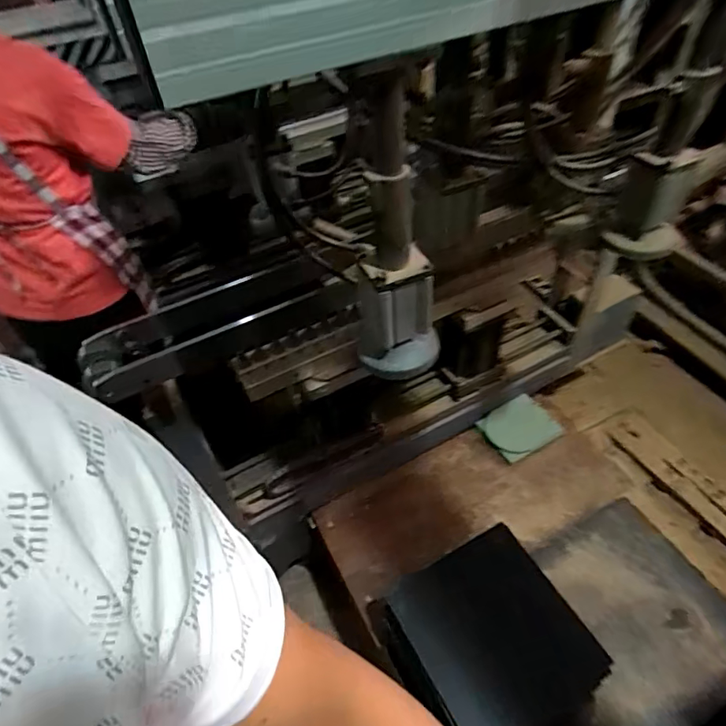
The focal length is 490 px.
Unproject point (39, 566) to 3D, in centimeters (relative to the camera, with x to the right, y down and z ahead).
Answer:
(-8.5, 5.4, 13.1)

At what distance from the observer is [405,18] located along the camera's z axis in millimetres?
357

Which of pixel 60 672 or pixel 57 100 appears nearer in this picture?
pixel 60 672

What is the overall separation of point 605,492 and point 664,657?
33.9 centimetres

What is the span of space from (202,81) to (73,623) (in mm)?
314

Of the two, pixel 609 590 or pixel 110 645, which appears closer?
pixel 110 645

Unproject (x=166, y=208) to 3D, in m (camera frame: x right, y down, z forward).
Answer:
(-0.702, -0.552, 1.791)

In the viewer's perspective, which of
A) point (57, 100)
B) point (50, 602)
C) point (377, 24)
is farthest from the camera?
point (57, 100)

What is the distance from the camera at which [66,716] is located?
148 mm

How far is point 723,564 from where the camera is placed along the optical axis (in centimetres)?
124.4

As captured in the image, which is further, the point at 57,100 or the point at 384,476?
the point at 384,476

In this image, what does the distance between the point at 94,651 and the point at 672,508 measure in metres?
1.558

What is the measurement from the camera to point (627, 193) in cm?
69.6

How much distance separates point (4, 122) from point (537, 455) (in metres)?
1.286

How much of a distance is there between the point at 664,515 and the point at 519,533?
502 mm

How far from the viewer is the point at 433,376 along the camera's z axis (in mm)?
1179

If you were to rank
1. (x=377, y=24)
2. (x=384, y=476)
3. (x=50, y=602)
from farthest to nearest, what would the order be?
(x=384, y=476) → (x=377, y=24) → (x=50, y=602)

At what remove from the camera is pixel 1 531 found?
0.126m

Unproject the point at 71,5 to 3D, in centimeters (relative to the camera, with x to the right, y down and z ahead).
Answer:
(-69.4, -85.0, 120.1)

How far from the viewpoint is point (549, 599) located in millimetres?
932

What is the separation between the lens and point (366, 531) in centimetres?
115.3

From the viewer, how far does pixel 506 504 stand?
115.8cm

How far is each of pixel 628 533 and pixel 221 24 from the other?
1.191 meters
